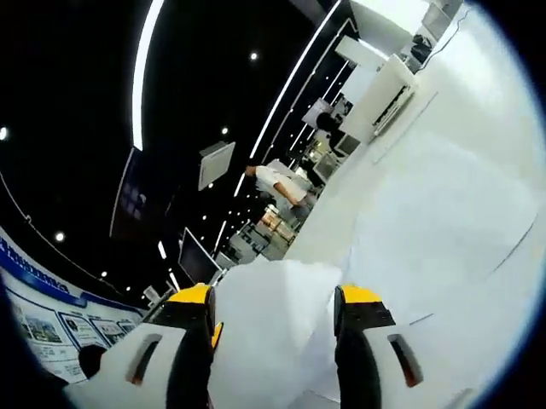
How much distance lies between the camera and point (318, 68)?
3995mm

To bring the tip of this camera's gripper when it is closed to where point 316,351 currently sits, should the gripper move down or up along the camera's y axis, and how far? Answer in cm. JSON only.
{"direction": "down", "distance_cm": 8.9}

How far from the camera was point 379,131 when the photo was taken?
51.4 cm

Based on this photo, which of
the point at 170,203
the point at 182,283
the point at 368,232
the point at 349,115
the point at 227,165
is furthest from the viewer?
the point at 182,283

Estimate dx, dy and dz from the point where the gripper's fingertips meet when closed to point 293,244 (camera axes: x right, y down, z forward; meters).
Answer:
(0.065, 0.092, 0.556)

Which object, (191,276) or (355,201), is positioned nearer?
(355,201)

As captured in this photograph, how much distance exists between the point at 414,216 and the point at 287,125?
5.711m

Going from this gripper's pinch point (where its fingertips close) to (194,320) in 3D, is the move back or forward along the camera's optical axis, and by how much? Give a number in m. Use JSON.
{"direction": "back", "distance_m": 0.063}

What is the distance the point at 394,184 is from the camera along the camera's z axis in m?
0.241

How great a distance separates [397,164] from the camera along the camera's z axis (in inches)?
10.69

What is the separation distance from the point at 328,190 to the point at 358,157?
9.07 inches

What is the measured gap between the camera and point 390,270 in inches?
5.38

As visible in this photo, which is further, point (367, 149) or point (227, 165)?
point (227, 165)

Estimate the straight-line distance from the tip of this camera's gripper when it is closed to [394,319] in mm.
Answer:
91

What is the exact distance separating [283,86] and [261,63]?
1.010 m

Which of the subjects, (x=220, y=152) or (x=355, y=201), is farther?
(x=220, y=152)

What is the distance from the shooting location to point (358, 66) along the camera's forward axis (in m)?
0.670

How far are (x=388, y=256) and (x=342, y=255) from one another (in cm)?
10.8

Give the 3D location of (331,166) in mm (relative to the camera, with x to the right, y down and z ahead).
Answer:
(906, -632, 2664)

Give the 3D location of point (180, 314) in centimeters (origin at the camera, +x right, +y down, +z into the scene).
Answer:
(-4.5, 5.2, 6.7)

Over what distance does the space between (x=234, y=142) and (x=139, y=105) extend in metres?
2.299

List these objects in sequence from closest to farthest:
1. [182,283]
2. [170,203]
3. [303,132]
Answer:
[170,203] < [182,283] < [303,132]

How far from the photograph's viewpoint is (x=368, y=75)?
2.138 ft

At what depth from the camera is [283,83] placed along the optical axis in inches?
133.98

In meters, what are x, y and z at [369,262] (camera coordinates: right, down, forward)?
(0.111, 0.064, 0.179)

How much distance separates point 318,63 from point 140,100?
4780 mm

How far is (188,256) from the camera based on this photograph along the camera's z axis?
76.0 cm
